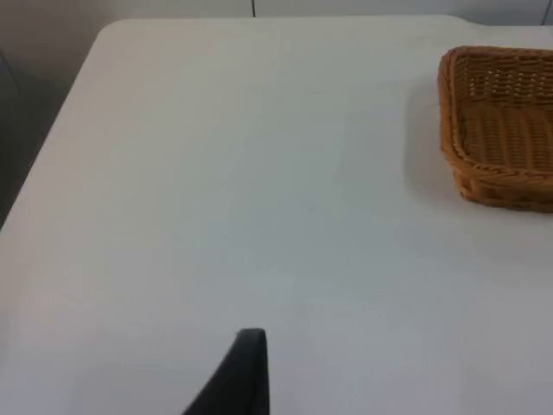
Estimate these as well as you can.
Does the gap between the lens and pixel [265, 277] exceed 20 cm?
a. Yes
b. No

a.

